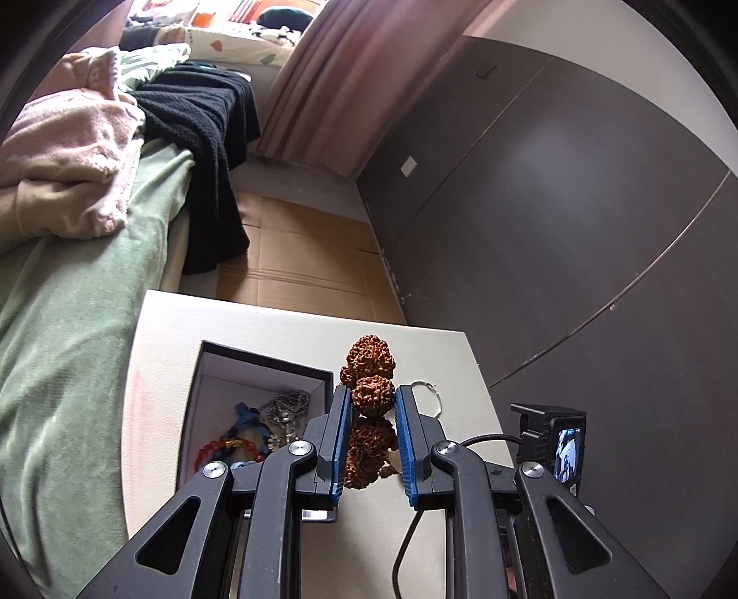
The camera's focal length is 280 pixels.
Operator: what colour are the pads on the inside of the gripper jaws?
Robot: blue
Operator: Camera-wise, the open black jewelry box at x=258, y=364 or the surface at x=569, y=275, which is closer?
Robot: the open black jewelry box at x=258, y=364
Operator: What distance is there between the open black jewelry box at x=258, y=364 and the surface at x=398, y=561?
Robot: 214 mm
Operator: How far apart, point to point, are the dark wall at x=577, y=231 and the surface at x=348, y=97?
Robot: 1193 mm
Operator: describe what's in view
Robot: A gripper holds brown textured beads over a white tabletop with an open box of jewelry, next to a bed with a green cover and a dark panelled wall.
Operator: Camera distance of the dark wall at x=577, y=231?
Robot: 554 mm
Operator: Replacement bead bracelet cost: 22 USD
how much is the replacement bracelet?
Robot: 22 USD
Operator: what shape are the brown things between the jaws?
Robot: round, bumpy beads
